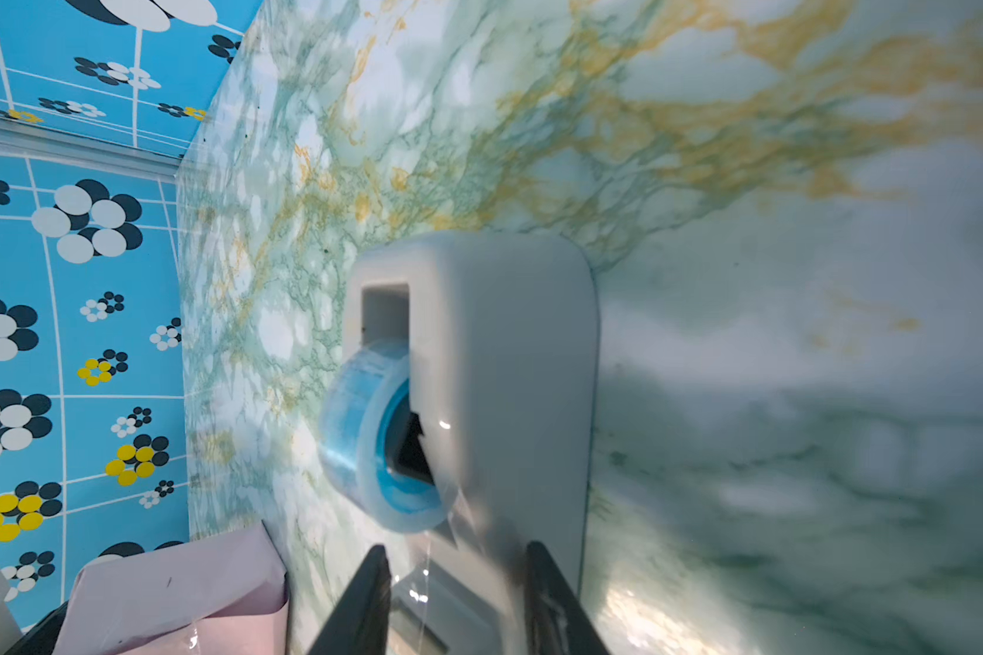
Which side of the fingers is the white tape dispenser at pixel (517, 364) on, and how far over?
That's 1.5 centimeters right.
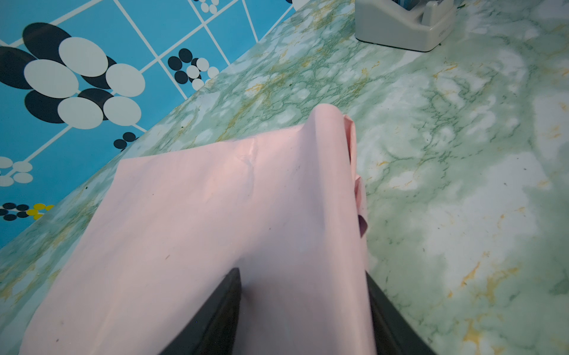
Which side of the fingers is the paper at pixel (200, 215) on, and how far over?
That's 5.9 centimeters left.
